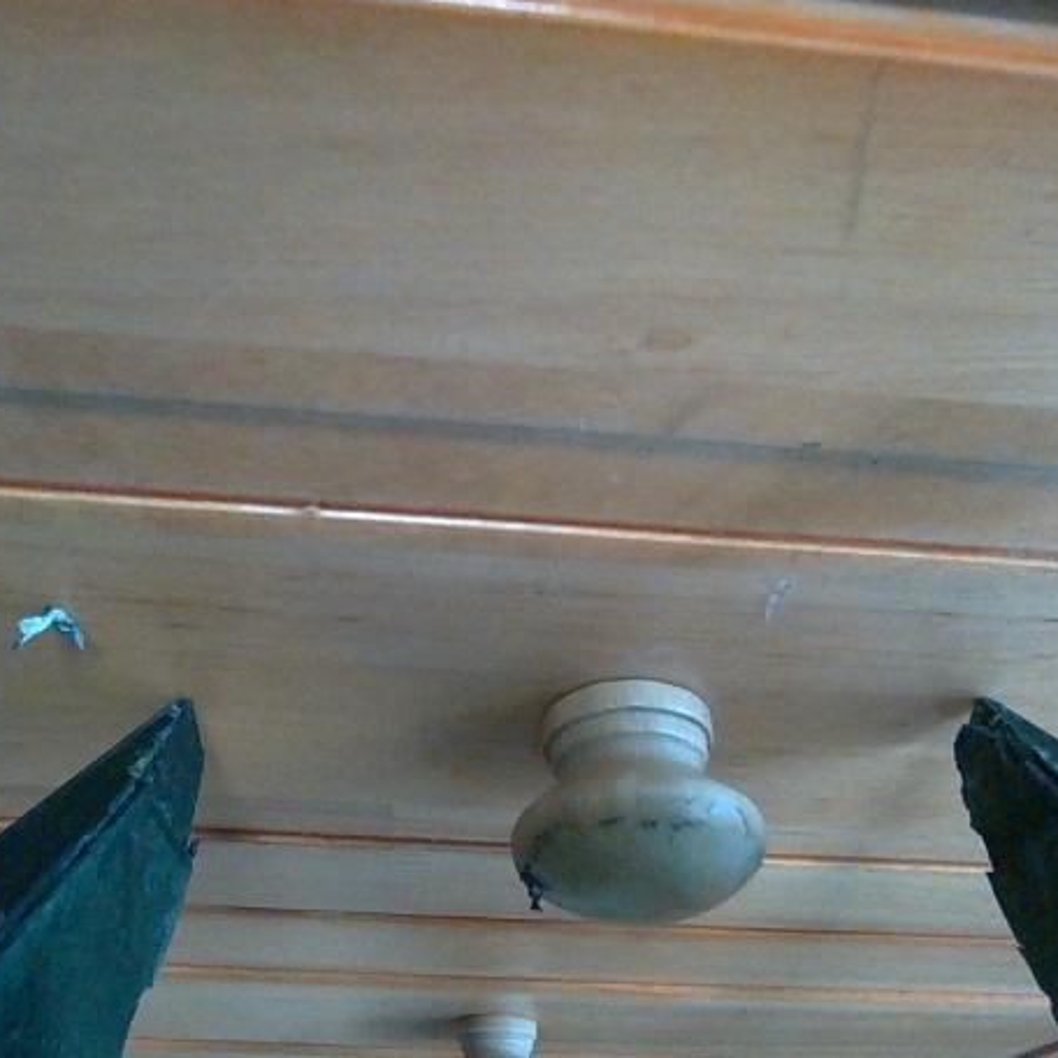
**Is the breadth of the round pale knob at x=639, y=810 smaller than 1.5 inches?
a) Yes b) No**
a) Yes

